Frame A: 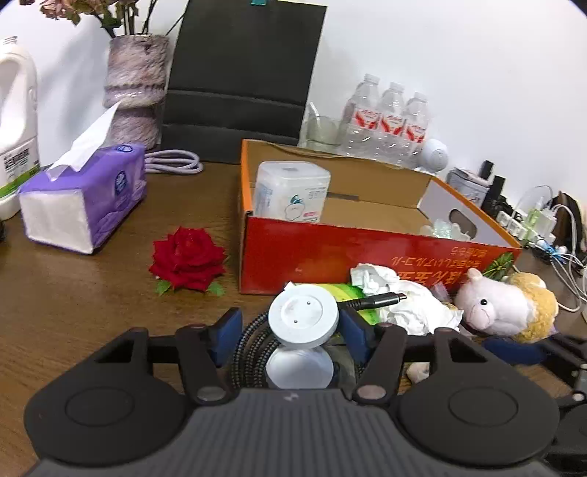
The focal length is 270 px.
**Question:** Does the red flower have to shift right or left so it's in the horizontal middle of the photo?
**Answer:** right

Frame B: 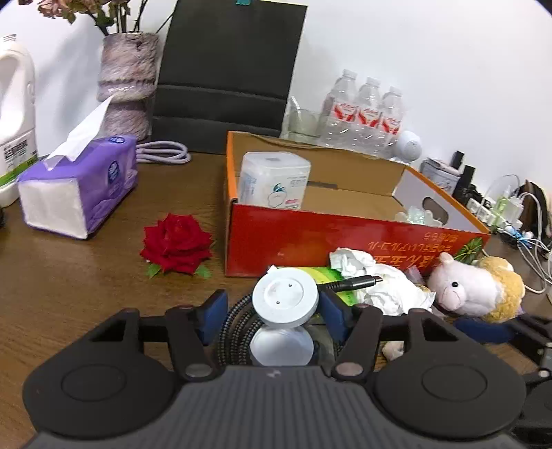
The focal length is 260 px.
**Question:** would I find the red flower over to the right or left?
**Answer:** left

